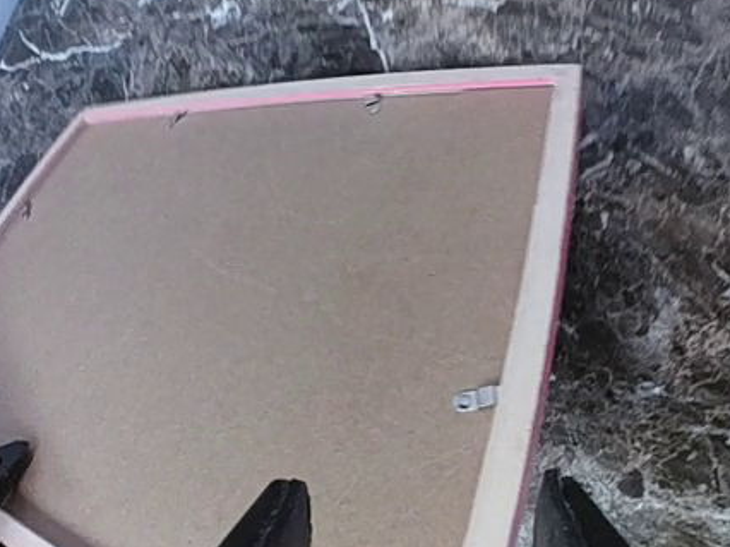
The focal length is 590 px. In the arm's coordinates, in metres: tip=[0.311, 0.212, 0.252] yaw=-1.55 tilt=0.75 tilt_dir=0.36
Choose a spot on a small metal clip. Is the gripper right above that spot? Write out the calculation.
Small metal clip: at (472, 400)
Spot straight below the gripper: (512, 432)
Error right in the image ≈ -0.016 m
Error up in the image ≈ 0.010 m
Image right, in the arm's axes = (cos(yaw), sin(yaw)) = (cos(-1.55), sin(-1.55)) = (0.021, -1.000)
Image up, in the arm's axes = (-sin(yaw), cos(yaw)) = (1.000, 0.021)
Move = error right × image right + error up × image up = -0.016 × (0.021, -1.000) + 0.010 × (1.000, 0.021) = (0.010, 0.016) m
Goal = tip + move = (0.311, 0.212) + (0.010, 0.016) = (0.321, 0.228) m
Length of the move = √(0.010² + 0.016²) = 0.019 m
Lined up (within 0.02 m)? 0.019 < 0.02, so yes
